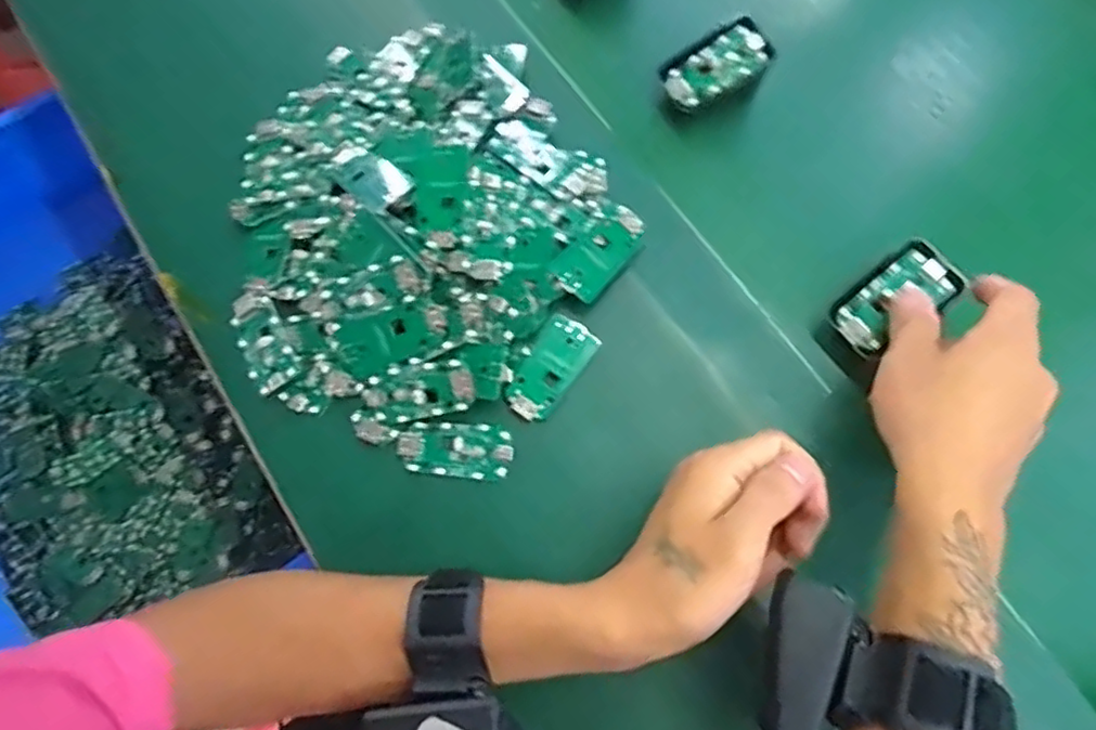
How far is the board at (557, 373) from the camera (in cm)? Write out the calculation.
Edges: (580, 322), (514, 412)
Physical size ≈ 6.5 cm
Size in pixels = √((580 - 514)² + (412 - 322)²) = 112 px
Focal length ≈ 680 px
Depth = focal length × physical size / size in pixels = 680 × 6.5 / 112 = 39.5 cm
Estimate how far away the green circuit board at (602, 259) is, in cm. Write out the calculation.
Edges: (633, 212), (565, 291)
Physical size ≈ 6.3 cm
Size in pixels = √((633 - 565)² + (291 - 212)²) = 104 px
Depth = focal length × physical size / size in pixels = 680 × 6.3 / 104 = 41.2 cm
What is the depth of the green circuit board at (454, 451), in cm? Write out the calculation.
Edges: (395, 449), (514, 453)
Physical size ≈ 6.8 cm
Size in pixels = √((514 - 395)² + (453 - 449)²) = 119 px
Depth = focal length × physical size / size in pixels = 680 × 6.8 / 119 = 38.9 cm
